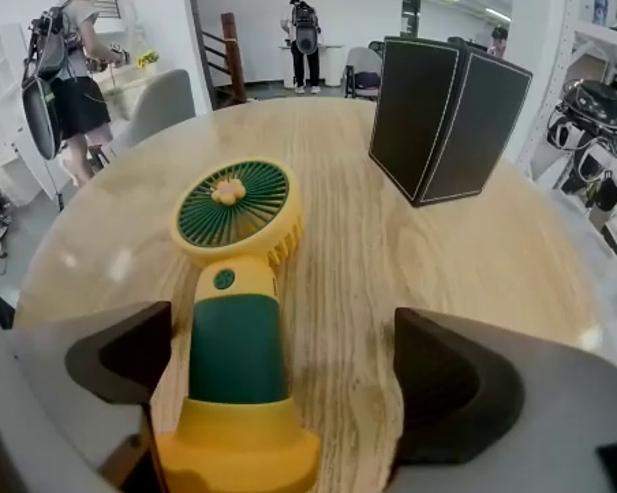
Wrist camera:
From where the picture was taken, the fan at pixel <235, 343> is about 9.4 cm away.
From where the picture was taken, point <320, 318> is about 11.2 cm away.
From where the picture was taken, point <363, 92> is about 137.6 cm away.
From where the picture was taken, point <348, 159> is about 20.7 cm away.
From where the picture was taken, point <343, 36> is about 257.8 cm away.
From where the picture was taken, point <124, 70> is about 80.9 cm away.
